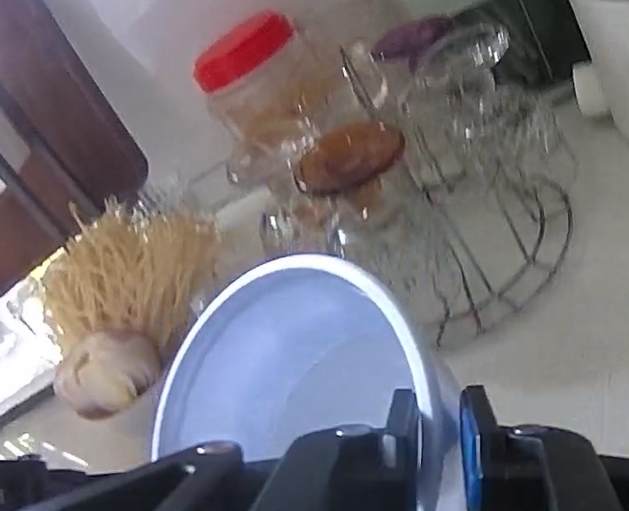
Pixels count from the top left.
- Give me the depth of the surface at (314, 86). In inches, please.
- 19.9 in, roughly.
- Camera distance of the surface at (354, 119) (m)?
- The surface at (354, 119) sits about 0.366 m away.
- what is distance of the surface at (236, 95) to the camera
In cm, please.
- 49.2 cm or so.
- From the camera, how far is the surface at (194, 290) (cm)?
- It's 42.8 cm away.
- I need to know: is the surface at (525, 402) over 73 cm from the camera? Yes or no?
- No.
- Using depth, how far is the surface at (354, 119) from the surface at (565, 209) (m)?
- 0.152 m
